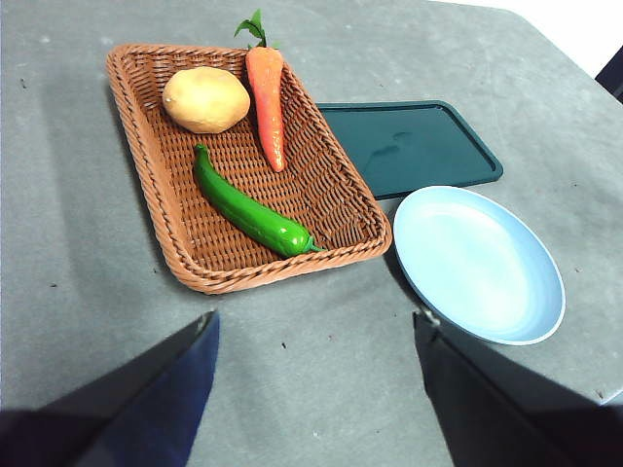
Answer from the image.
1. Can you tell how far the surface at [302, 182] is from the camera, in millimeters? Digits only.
455
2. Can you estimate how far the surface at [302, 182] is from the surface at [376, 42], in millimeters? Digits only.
412
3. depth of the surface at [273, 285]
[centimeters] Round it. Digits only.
39
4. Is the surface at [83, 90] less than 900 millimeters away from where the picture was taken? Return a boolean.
true
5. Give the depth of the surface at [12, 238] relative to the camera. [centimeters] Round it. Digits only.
34
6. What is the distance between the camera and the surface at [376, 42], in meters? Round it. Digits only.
0.75
